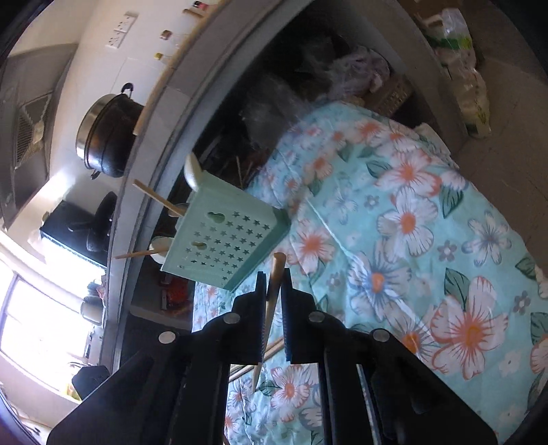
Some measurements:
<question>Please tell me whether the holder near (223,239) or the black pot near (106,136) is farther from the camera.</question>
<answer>the black pot</answer>
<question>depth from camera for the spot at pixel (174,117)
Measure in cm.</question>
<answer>31.5 cm</answer>
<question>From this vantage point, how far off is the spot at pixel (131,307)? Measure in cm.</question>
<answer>80.7 cm</answer>
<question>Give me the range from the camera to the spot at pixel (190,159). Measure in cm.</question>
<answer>23.6 cm</answer>
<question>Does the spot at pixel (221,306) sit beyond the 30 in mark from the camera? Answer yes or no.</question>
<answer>no</answer>
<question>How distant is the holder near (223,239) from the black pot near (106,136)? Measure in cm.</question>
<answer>52.9 cm</answer>
